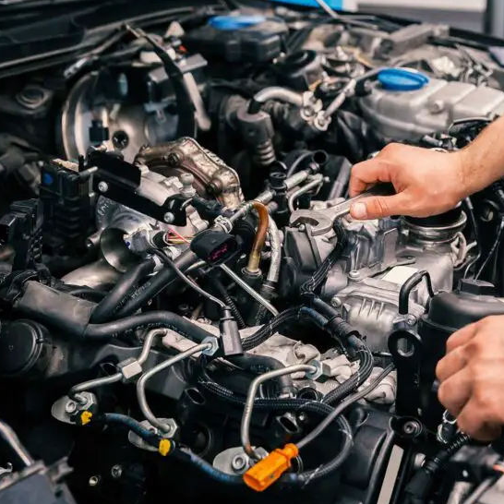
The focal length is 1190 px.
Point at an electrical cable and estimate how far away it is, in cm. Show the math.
Location: (343, 407)
Edges: (297, 447), (395, 365)
Size in pixels = √((395 − 297)² + (447 − 365)²) = 128 px
True size ≈ 12.1 cm
Depth = focal length × true size ÷ size in pixels = 1190 × 12.1 ÷ 128 = 112.5 cm
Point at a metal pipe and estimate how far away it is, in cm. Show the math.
Location: (119, 375)
Edges: (69, 396), (166, 330)
Size in pixels = √((166 − 69)² + (396 − 330)²) = 117 px
True size ≈ 11.7 cm
Depth = focal length × true size ÷ size in pixels = 1190 × 11.7 ÷ 117 = 119.0 cm
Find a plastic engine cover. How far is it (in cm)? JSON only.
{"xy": [427, 102], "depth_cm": 164.9}
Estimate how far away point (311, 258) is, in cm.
136.4
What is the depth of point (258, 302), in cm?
134.1
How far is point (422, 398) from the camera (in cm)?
118.2
